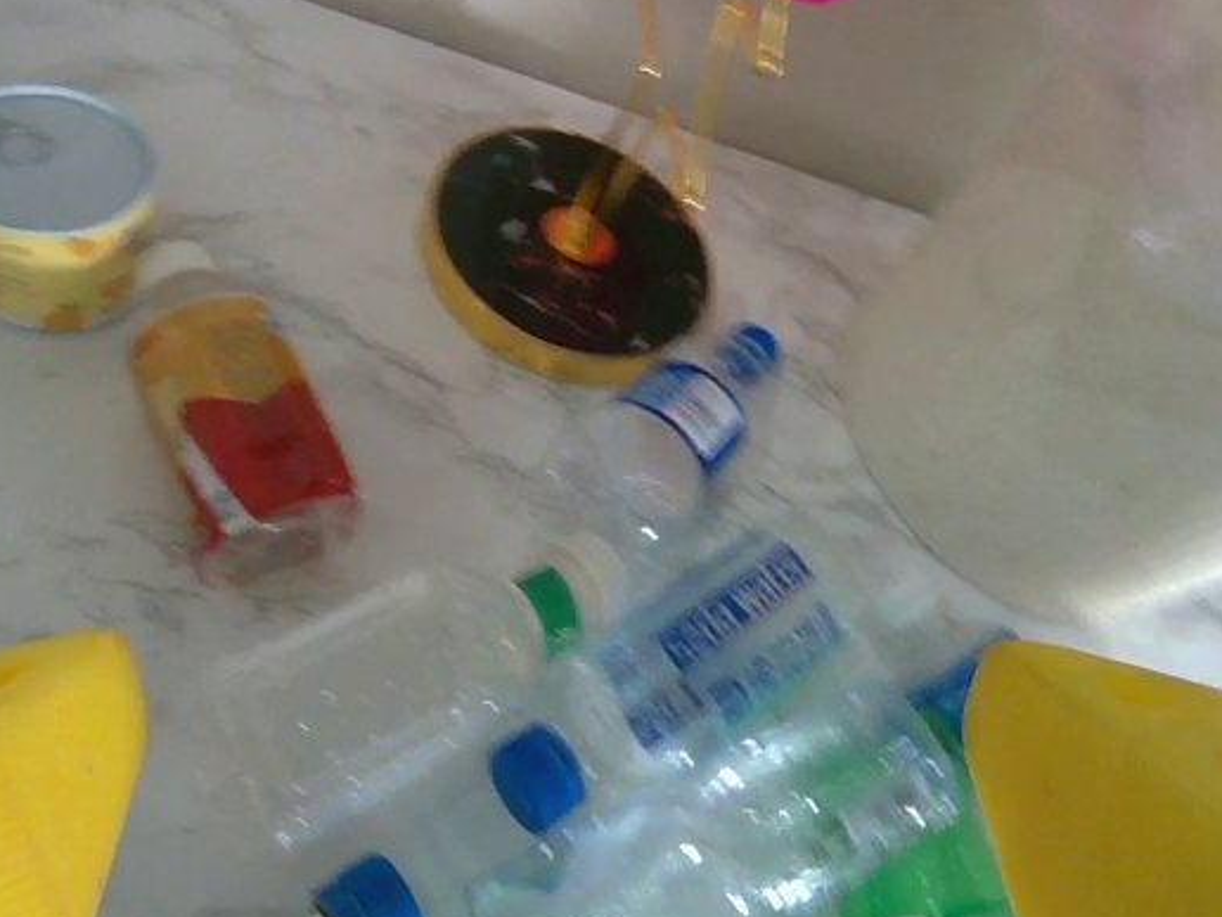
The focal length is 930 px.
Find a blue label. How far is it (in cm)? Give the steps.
Pixel: (680, 394)
Edges: (650, 372), (735, 451)
Size in the image = √((735 − 650)² + (451 − 372)²) = 116 px
Actual size ≈ 4.9 cm
Depth = focal length × actual size ÷ size in the image = 930 × 4.9 ÷ 116 = 39.3 cm
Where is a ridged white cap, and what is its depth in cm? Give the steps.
Pixel: (176, 257)
Edges: (139, 270), (204, 251)
Size in the image = √((204 − 139)² + (270 − 251)²) = 68 px
Actual size ≈ 2.6 cm
Depth = focal length × actual size ÷ size in the image = 930 × 2.6 ÷ 68 = 35.6 cm
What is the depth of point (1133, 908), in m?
0.07
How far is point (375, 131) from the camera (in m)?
0.49
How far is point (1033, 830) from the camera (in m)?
0.08
